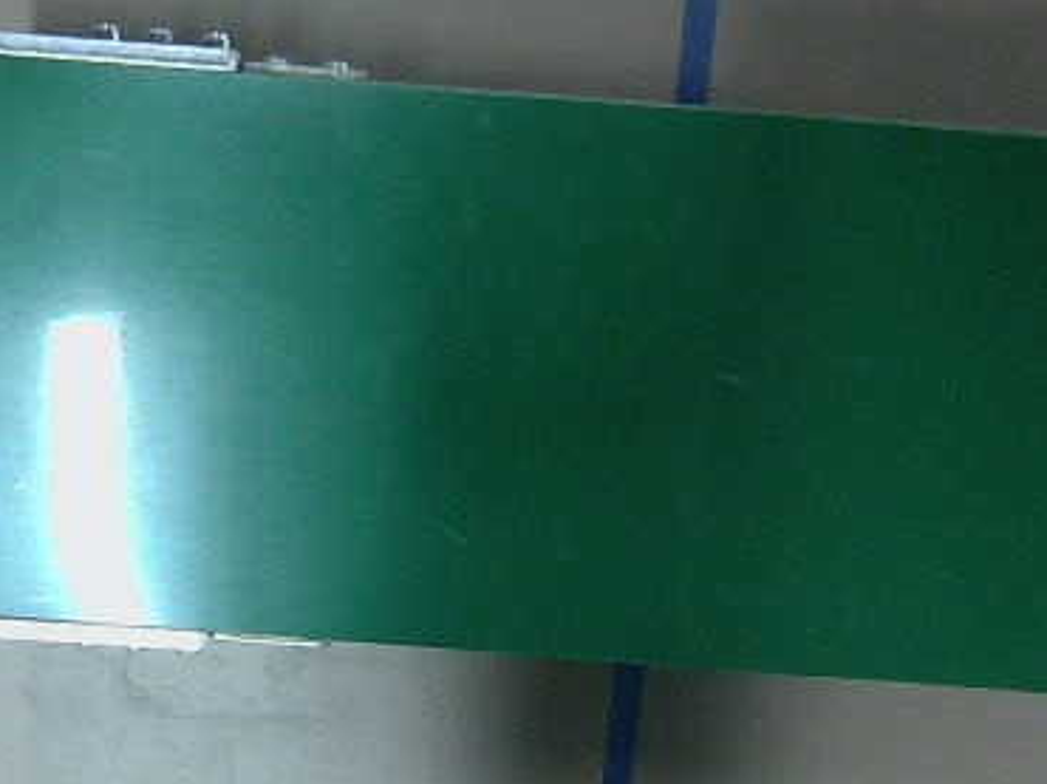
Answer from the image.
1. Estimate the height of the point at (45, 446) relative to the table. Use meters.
0.064
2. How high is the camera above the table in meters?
0.416
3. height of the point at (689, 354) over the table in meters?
0.063
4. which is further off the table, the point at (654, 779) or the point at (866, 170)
point at (866, 170)
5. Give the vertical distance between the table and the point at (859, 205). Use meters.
0.063
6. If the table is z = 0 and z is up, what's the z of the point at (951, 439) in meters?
0.063
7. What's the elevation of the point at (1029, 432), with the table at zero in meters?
0.063
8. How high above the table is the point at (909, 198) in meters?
0.062
